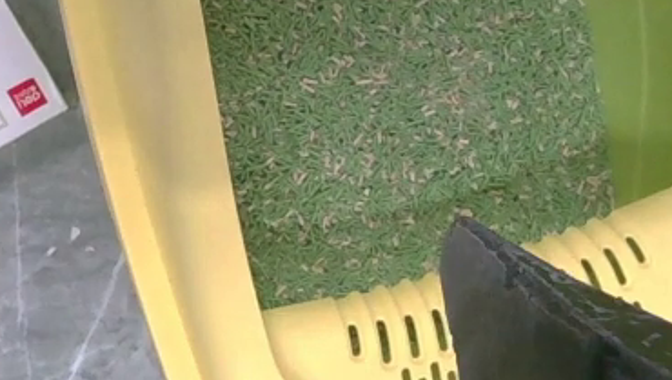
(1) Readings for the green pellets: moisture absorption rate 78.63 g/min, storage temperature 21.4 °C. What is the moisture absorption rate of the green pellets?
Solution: 78.63 g/min
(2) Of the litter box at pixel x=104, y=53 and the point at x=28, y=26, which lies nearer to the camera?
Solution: The litter box at pixel x=104, y=53.
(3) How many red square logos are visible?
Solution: One
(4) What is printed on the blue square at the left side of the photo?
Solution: The square is red, not blue; it has white lettering.
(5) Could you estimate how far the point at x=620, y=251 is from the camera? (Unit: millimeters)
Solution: About 353 mm.
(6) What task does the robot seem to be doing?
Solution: Probably scooping or cleaning cat litter
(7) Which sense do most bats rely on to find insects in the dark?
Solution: Most insect-eating bats rely on hearing, using echoes of their own calls to locate prey.
